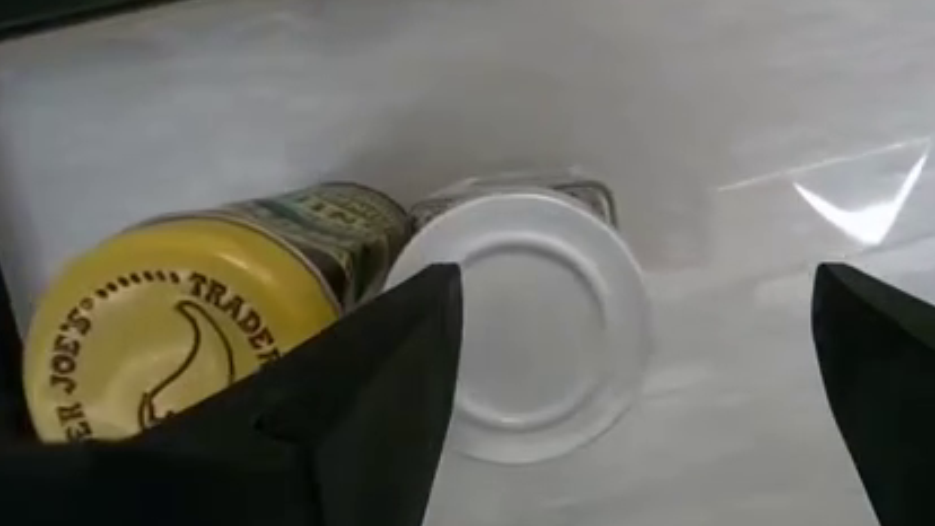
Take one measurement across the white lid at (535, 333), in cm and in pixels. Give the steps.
True span ≈ 4.3 cm
Edge pixels: (483, 197), (579, 446)
Span in the image = √((579 − 483)² + (446 − 197)²) = 267 px
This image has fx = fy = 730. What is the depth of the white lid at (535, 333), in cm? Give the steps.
Distance from the camera = focal length × true span ÷ span in the image = 730 × 4.3 ÷ 267 = 11.8 cm
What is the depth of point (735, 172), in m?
0.23
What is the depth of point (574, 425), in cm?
11.8
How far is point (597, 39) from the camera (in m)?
0.22
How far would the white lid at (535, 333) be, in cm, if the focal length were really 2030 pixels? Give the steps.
Distance from the camera = focal length × true span ÷ span in the image = 2030 × 4.3 ÷ 267 = 32.7 cm
